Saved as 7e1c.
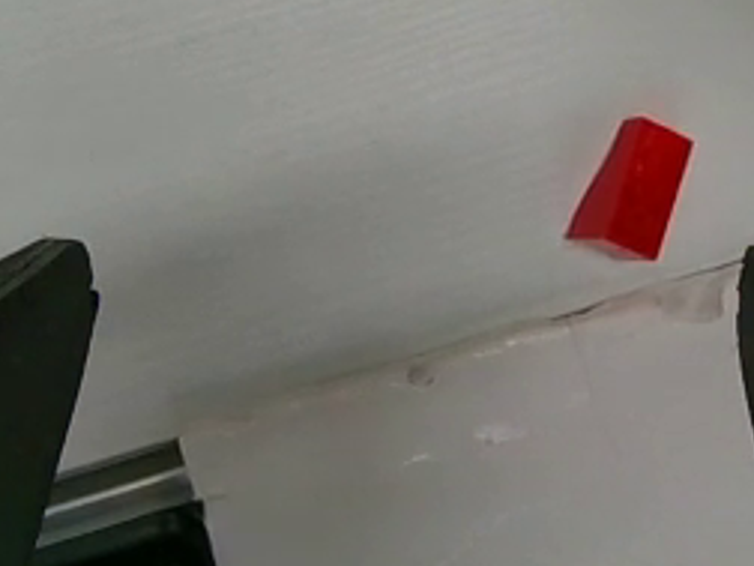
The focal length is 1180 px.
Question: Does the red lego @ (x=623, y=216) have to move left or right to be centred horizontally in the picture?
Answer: Left

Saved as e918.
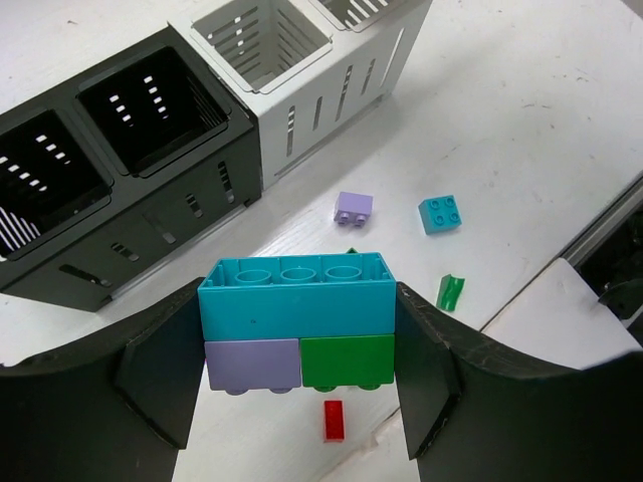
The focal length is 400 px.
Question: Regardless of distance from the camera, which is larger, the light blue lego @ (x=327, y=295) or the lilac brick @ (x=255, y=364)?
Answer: The light blue lego

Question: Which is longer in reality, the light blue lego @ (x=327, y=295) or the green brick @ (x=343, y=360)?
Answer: The light blue lego

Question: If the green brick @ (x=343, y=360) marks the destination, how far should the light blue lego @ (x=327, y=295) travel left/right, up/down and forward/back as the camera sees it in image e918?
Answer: 0.2 inches right, 0.9 inches down, 0.3 inches forward

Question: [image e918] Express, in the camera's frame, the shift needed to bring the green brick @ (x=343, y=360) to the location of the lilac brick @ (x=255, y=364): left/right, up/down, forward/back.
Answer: 1.2 inches left, 0.0 inches down, 0.0 inches back

